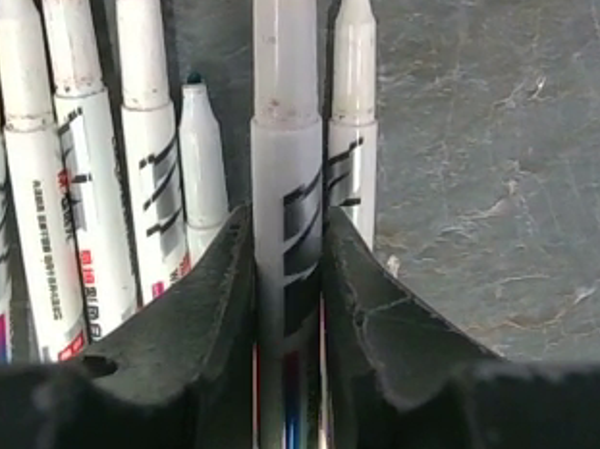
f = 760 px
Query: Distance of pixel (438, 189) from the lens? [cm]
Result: 17 cm
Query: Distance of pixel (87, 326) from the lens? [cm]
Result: 16 cm
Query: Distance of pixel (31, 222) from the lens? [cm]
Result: 14 cm
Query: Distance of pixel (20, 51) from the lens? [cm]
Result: 13 cm
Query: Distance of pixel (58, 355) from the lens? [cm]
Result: 16 cm
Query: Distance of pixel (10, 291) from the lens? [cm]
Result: 16 cm
